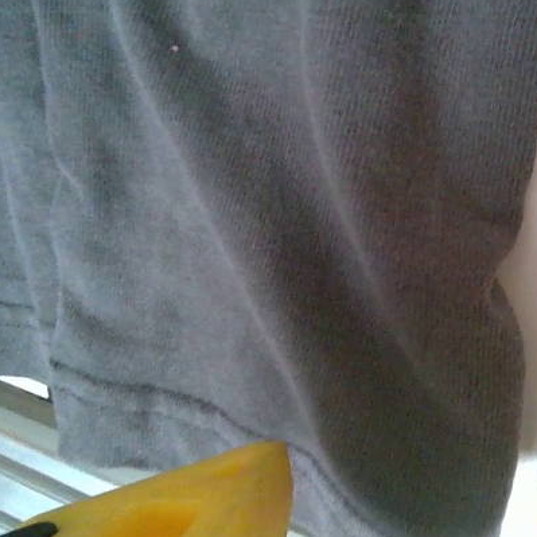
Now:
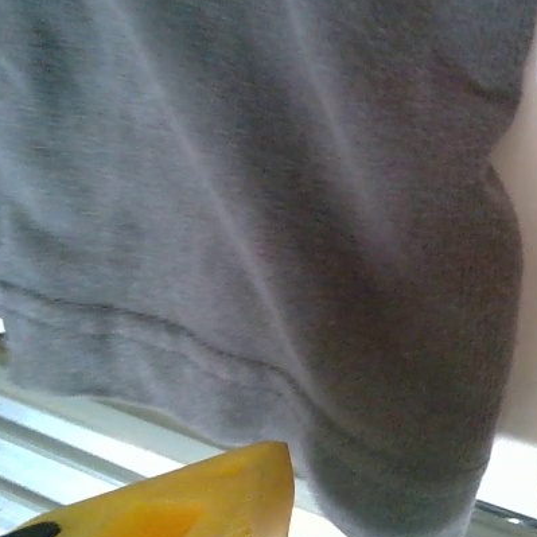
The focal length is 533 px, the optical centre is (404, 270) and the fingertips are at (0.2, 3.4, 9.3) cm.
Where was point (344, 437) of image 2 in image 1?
[363, 521]
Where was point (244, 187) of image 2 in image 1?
[274, 293]
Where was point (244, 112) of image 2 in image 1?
[277, 229]
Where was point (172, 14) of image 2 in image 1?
[216, 144]
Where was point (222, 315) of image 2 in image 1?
[252, 399]
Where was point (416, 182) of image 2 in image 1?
[429, 301]
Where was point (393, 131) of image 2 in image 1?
[408, 257]
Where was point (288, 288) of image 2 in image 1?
[314, 387]
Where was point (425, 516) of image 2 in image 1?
out of view
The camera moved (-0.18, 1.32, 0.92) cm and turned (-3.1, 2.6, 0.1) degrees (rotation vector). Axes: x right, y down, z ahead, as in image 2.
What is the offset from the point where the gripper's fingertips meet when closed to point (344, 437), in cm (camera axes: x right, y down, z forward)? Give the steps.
In image 1: (363, 521)
Lens distortion: small
Without the rotation = (363, 521) rotated by (3.1, -2.6, -0.1) degrees = (340, 488)
Disparity in y = 488 − 437 = 51 px
Pixels from centre = 488 − 270 = 218 px
Depth = (focal length × move down − pixels from centre × move ahead) / disparity = (533 × 1.32 − 218 × 0.92) / 51 = (703.56 − 200.56) / 51 = 503 / 51 = 9.9 cm
Right of the camera = (x − centre x) × depth / focal length = (344 − 404) × 9.9 / 533 = -1.1 cm
Down from the camera = (y − centre y) × depth / focal length = (437 − 270) × 9.9 / 533 = 3.1 cm
Offset = (right, down, depth) − fingertips = (-1.1, 3.1, 9.9) − (0.2, 3.4, 9.3) = (-1.3, -0.3, 0.6) cm
Between the fingers? maybe
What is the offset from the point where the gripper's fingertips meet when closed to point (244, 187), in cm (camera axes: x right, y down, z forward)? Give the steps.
In image 1: (274, 293)
Lens distortion: small
Without the rotation = (274, 293) rotated by (3.1, -2.6, -0.1) degrees = (248, 264)
Disparity in y = 264 − 187 = 77 px
Pixels from centre = 264 − 270 = -6 px
Depth = (focal length × move down − pixels from centre × move ahead) / disparity = (533 × 1.32 − (-6) × 0.92) / 77 = (703.56 − (-5.52)) / 77 = 709.08 / 77 = 9.2 cm
Right of the camera = (x − centre x) × depth / focal length = (244 − 404) × 9.2 / 533 = -2.8 cm
Down from the camera = (y − centre y) × depth / focal length = (187 − 270) × 9.2 / 533 = -1.4 cm
Offset = (right, down, depth) − fingertips = (-2.8, -1.4, 9.2) − (0.2, 3.4, 9.3) = (-3.0, -4.8, -0.1) cm
Between the fingers? no
